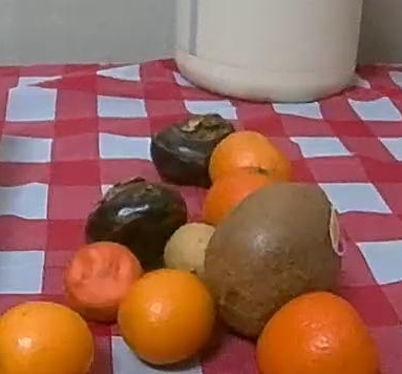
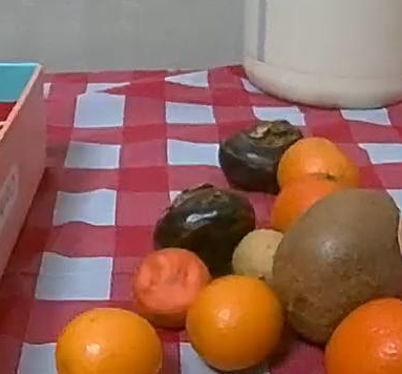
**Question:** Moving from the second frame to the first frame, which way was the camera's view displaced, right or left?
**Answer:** Right.

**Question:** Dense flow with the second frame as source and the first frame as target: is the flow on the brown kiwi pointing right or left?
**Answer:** Left.

